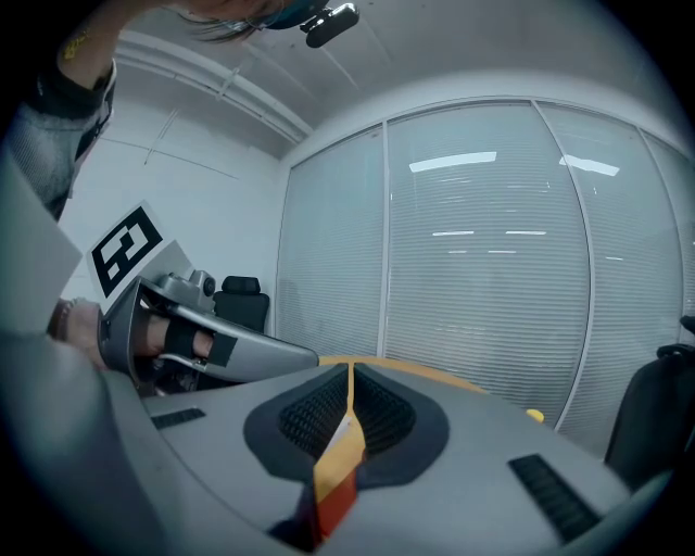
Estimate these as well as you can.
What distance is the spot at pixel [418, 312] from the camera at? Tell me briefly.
Estimated at 79 cm.
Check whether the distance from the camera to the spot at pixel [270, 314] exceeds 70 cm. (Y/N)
Y
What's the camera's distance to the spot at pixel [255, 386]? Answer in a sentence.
It's 6 cm away.
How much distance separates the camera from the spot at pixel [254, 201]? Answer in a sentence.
That's 139 cm.
